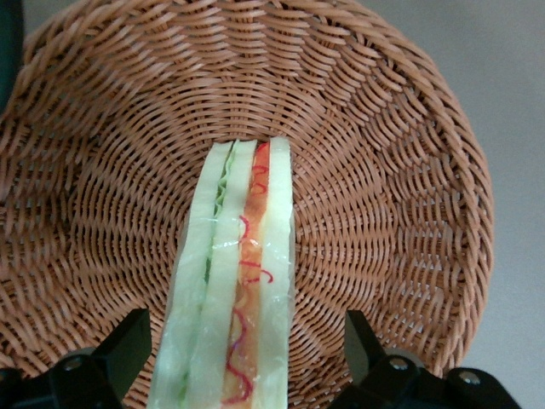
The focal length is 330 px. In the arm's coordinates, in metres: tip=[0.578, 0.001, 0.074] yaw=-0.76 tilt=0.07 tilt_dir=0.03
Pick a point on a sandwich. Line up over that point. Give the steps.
Sandwich: at (234, 281)
Where the gripper would land: (250, 314)
Error right in the image ≈ -0.006 m
Error up in the image ≈ 0.025 m
Image right, in the arm's axes = (cos(yaw), sin(yaw)) = (cos(-0.76), sin(-0.76)) = (0.725, -0.689)
Image up, in the arm's axes = (-sin(yaw), cos(yaw)) = (0.689, 0.725)
Move = error right × image right + error up × image up = -0.006 × (0.725, -0.689) + 0.025 × (0.689, 0.725) = (0.013, 0.022) m
Target = tip + move = (0.578, 0.001) + (0.013, 0.022) = (0.591, 0.023) m
Length of the move = √(0.013² + 0.022²) = 0.026 m
Lined up to begin with (within 0.02 m)? 0.026 ≥ 0.02, so no
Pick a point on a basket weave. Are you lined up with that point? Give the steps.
Basket weave: at (383, 170)
Where the gripper would land: (250, 314)
Error right in the image ≈ 0.087 m
Error up in the image ≈ 0.071 m
Image right, in the arm's axes = (cos(yaw), sin(yaw)) = (cos(-0.76), sin(-0.76)) = (0.725, -0.689)
Image up, in the arm's axes = (-sin(yaw), cos(yaw)) = (0.689, 0.725)
Move = error right × image right + error up × image up = 0.087 × (0.725, -0.689) + 0.071 × (0.689, 0.725) = (0.112, -0.008) m
Target = tip + move = (0.578, 0.001) + (0.112, -0.008) = (0.690, -0.007) m
Length of the move = √(0.112² + (-0.008)²) = 0.112 m
Lined up (within 0.02 m)? 0.112 ≥ 0.02, so no
